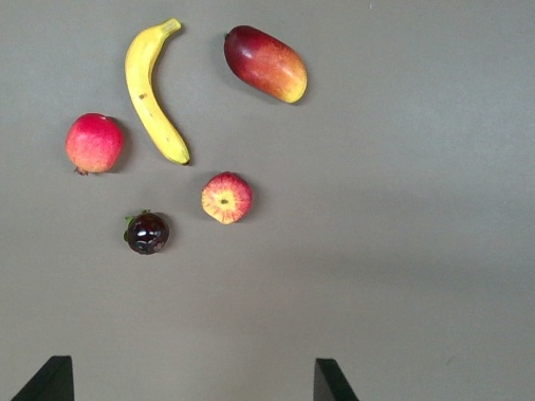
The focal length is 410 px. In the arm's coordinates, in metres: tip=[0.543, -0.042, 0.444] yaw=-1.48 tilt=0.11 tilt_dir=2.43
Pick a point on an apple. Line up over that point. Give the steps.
Apple: at (226, 197)
Spot straight below the gripper: (236, 216)
Offset right in the image: about -0.010 m
Offset up in the image: about 0.034 m
Image right, in the arm's axes = (cos(yaw), sin(yaw)) = (cos(-1.48), sin(-1.48)) = (0.091, -0.996)
Image up, in the arm's axes = (-sin(yaw), cos(yaw)) = (0.996, 0.091)
Move = offset right * image right + offset up * image up = -0.010 * (0.091, -0.996) + 0.034 * (0.996, 0.091) = (0.033, 0.013) m
Goal = tip + move = (0.543, -0.042) + (0.033, 0.013) = (0.576, -0.029) m
Distance to move = sqrt(0.033^2 + 0.013^2) = 0.035 m
Lined up to begin with (within 0.02 m)? 0.035 >= 0.02, so no
